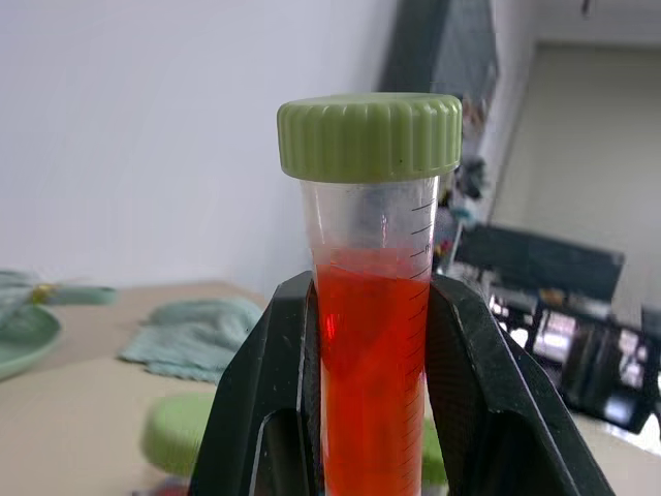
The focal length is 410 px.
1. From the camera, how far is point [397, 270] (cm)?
7.6 centimeters
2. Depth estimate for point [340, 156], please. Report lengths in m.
0.066 meters
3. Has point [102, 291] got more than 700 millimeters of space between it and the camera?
no
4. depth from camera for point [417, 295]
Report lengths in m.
0.080 meters
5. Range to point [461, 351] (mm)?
67 millimeters
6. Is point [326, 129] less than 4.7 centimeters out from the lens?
no
